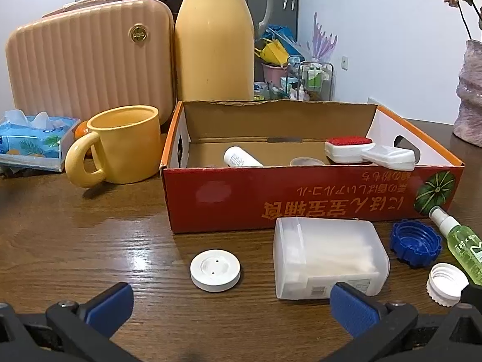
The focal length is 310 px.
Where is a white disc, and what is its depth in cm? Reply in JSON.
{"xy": [215, 269], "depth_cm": 24.5}
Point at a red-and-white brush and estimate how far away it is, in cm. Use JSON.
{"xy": [366, 152], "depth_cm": 30.0}
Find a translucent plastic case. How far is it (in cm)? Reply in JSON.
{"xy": [329, 258], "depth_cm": 21.1}
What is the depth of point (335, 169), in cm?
26.2
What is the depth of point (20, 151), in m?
0.372
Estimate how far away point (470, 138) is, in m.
0.544
